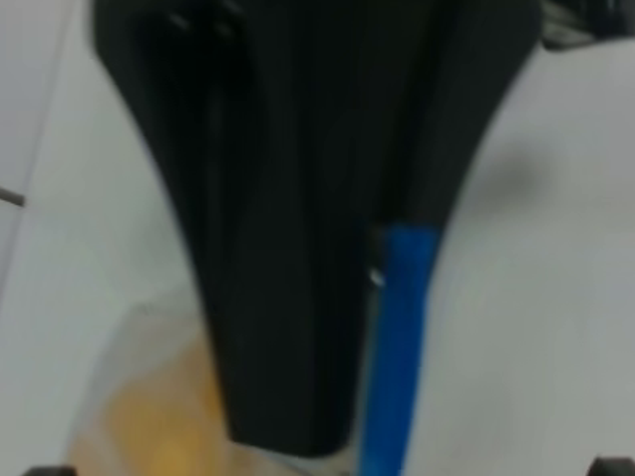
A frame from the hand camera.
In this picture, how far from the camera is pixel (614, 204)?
29.1 centimetres

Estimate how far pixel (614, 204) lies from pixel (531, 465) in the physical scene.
8.0 centimetres

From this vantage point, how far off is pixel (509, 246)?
31.8 centimetres

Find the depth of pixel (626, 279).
27.8 centimetres

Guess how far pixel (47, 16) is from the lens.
66.6 centimetres

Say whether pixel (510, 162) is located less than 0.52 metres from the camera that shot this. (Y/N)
Y

